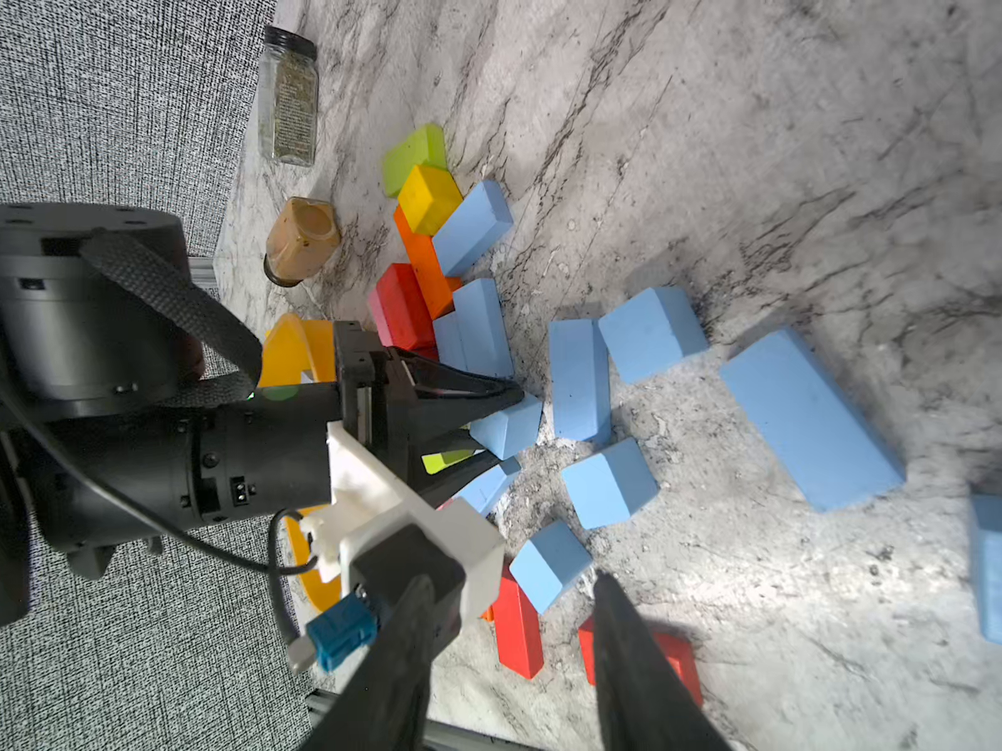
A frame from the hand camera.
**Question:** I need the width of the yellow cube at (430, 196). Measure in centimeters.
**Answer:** 3.7

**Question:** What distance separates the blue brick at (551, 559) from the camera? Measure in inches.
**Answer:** 9.4

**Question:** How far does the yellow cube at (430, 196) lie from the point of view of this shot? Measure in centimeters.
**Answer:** 27.2

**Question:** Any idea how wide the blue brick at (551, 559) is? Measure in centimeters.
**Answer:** 4.1

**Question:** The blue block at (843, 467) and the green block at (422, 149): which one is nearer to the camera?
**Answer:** blue block

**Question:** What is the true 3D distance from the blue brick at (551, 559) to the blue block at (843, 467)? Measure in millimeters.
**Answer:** 148

